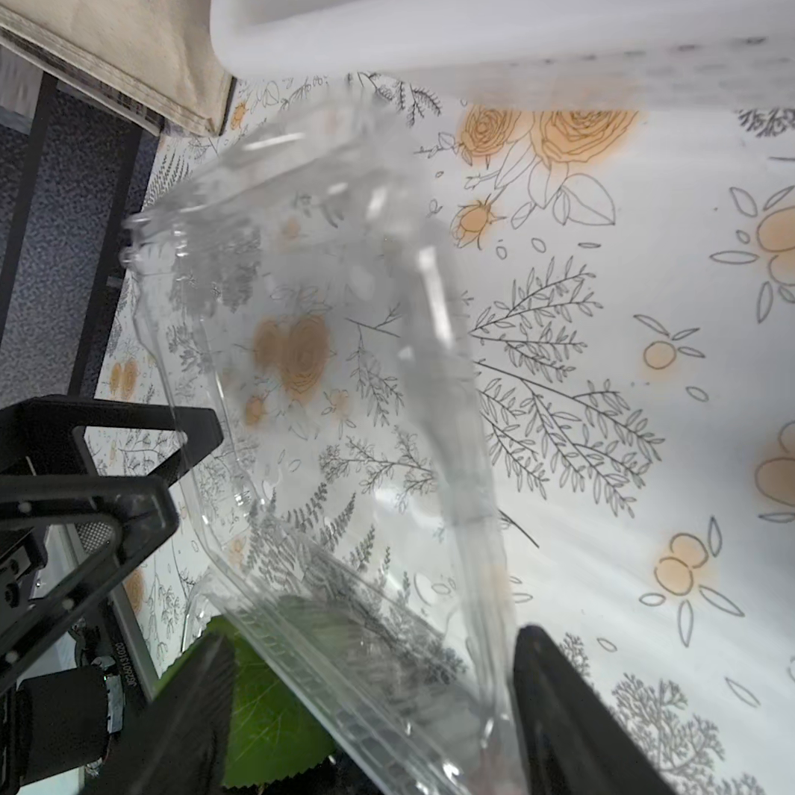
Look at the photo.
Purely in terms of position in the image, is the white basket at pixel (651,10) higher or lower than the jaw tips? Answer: In the image, the white basket at pixel (651,10) appears higher than the jaw tips.
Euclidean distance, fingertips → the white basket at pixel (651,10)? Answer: The Euclidean distance from the gripper fingertips to the white basket at pixel (651,10) is 10.3 centimeters.
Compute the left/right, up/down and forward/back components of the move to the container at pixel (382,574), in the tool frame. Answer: The fingertips will meet the container at pixel (382,574) after a gripper-frame move of 0.6 centimeters to the right, 8.2 centimeters down and 9.5 centimeters forward.
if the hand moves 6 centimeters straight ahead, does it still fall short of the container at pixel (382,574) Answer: Yes
